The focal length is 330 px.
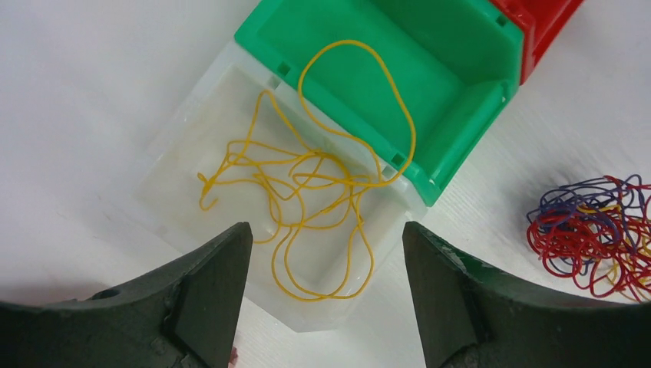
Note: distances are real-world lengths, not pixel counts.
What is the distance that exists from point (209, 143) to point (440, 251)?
21.8 centimetres

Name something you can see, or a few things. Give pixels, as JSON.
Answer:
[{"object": "clear tray", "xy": [178, 165]}]

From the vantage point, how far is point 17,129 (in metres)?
0.255

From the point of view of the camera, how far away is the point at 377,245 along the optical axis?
0.806 feet

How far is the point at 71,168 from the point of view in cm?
26.1

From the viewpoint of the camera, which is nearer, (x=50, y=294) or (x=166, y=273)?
(x=166, y=273)

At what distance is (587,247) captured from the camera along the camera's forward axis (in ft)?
0.868

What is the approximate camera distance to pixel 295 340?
0.289m

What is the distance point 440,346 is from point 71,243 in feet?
0.961

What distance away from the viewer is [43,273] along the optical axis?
0.264 meters

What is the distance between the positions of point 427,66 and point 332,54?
0.082 m

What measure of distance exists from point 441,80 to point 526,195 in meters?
0.132

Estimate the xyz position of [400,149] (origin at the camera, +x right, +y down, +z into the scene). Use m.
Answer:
(0.060, -0.031, 0.284)

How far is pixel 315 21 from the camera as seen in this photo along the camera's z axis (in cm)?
27.0

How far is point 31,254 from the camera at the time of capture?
0.262 meters

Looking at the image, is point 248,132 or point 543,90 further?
point 543,90

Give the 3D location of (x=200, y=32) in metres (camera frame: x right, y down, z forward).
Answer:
(-0.104, -0.122, 0.264)

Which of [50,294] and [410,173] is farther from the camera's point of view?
[50,294]
